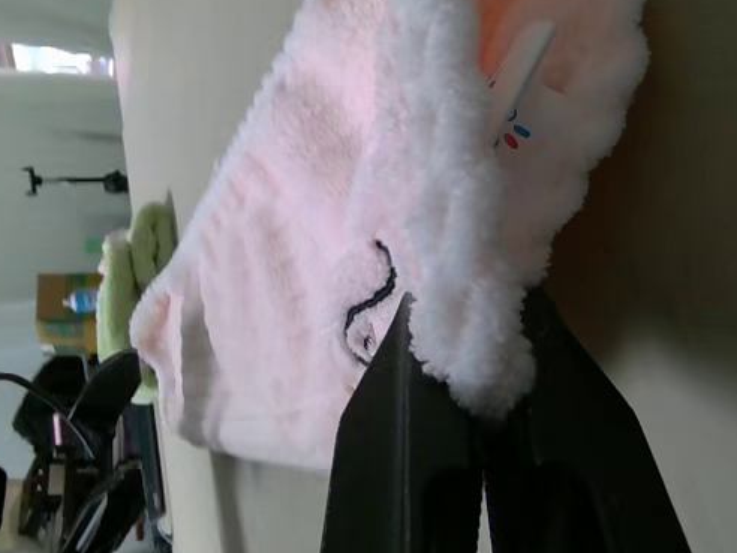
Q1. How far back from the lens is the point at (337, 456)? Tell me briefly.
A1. 2.6 inches, roughly.

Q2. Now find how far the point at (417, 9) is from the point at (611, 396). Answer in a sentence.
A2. They're about 2.1 inches apart.

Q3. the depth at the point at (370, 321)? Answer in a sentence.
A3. I'd say 4.5 inches.

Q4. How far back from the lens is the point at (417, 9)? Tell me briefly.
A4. Looks like 2.9 inches.

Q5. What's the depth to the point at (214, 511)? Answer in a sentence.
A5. That's 17.4 inches.

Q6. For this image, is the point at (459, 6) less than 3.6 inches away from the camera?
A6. yes

